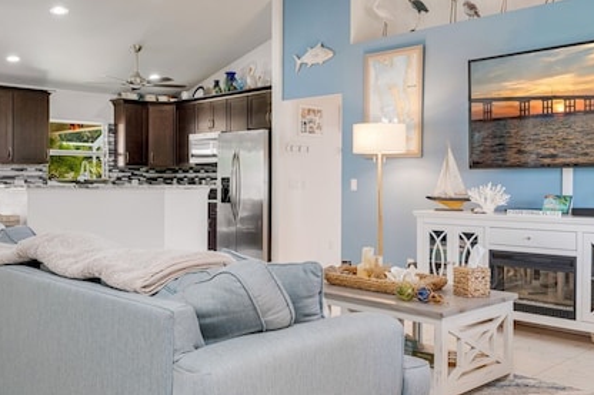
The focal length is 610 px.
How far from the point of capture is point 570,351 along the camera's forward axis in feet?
12.8

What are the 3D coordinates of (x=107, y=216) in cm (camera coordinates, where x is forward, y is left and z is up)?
(574, 175, -17)

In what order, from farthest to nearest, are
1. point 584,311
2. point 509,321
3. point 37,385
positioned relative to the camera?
point 584,311 → point 509,321 → point 37,385

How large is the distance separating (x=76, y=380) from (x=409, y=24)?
479 centimetres

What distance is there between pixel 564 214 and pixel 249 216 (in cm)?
366

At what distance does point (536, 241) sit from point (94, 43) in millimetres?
5172

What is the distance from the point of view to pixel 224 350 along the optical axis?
5.23 ft

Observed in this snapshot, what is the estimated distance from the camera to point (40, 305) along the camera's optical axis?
2.13 meters

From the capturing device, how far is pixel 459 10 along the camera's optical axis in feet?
17.6

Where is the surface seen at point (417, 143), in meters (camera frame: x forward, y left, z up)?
(5.30, -1.07, 0.48)

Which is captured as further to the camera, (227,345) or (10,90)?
(10,90)

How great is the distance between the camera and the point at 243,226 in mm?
6963

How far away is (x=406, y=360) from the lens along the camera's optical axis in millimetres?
2118

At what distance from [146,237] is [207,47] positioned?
8.73 ft

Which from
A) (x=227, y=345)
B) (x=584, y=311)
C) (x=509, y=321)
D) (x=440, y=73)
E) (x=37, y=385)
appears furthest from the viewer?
(x=440, y=73)

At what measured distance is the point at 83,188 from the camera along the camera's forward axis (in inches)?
221

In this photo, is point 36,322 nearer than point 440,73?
Yes

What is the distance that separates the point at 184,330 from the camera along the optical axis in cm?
159

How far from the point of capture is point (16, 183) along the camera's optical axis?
7.82 meters

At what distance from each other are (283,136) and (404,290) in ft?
12.5

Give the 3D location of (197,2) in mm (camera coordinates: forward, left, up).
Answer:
(6243, 1009, 2003)

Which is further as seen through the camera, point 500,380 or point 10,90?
point 10,90

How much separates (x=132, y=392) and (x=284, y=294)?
0.50 meters
